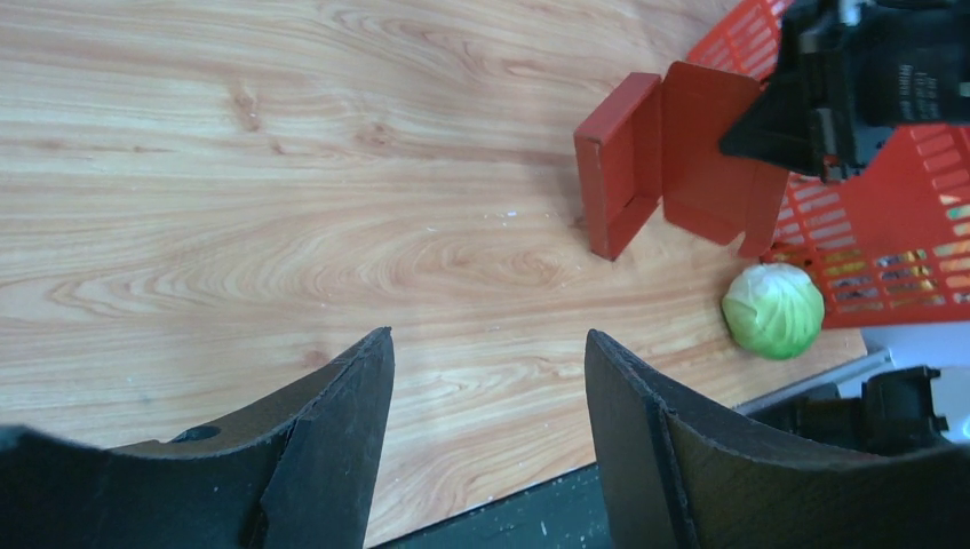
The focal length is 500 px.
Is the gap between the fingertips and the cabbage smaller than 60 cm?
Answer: Yes
